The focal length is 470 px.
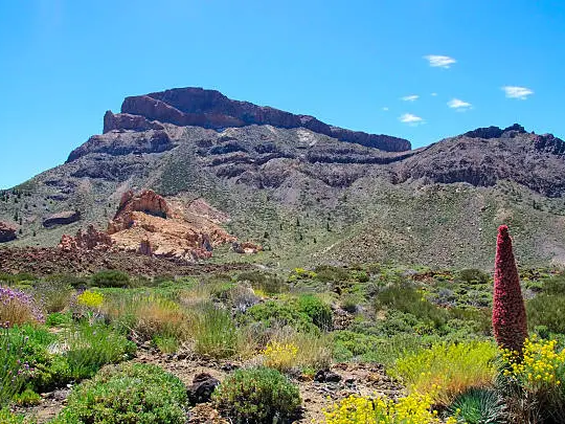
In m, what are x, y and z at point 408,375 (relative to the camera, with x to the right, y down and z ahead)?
(1.60, 2.07, 5.96)

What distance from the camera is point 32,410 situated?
497cm

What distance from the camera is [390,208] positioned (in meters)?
62.7

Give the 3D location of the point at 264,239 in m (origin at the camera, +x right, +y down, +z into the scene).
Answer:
(-2.29, 3.41, 59.23)

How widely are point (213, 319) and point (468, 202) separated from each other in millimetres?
57856

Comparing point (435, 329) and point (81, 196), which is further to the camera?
point (81, 196)

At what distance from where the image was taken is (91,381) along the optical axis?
5.25 meters

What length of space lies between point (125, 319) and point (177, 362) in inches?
66.6

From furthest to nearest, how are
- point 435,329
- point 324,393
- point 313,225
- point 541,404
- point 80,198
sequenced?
point 80,198 → point 313,225 → point 435,329 → point 324,393 → point 541,404

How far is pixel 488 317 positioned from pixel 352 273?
16466mm

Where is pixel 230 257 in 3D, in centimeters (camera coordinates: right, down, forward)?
(-544, 473, 4978)

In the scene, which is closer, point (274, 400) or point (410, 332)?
point (274, 400)

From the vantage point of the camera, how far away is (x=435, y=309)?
1631 centimetres

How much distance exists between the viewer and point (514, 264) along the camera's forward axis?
17.9 ft

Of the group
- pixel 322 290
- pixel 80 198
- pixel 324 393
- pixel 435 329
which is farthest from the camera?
pixel 80 198

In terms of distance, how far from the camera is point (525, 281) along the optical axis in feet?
80.2

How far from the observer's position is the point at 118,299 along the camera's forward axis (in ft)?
32.5

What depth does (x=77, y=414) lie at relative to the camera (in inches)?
169

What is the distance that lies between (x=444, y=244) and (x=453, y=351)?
47530 mm

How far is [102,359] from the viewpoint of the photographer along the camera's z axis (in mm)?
6355

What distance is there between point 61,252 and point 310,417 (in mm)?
29691

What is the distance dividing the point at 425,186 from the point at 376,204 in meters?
7.97

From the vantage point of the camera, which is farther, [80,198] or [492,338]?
[80,198]
